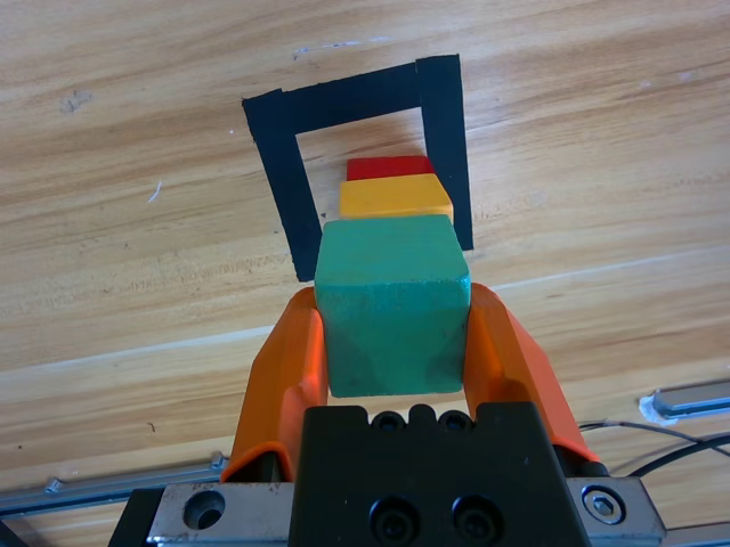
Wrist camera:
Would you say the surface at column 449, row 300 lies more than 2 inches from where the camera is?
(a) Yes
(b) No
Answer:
(a) Yes
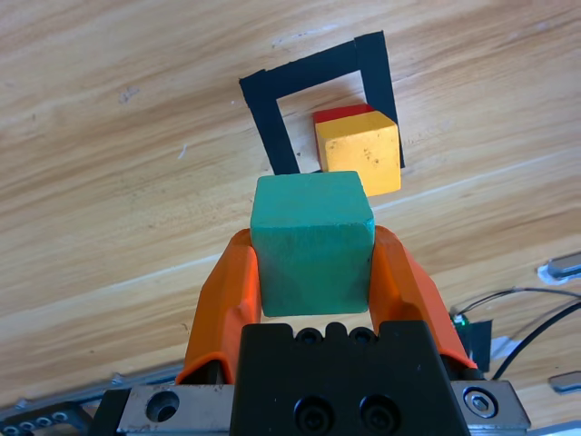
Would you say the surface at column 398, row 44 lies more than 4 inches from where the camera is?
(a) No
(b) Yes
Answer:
(b) Yes
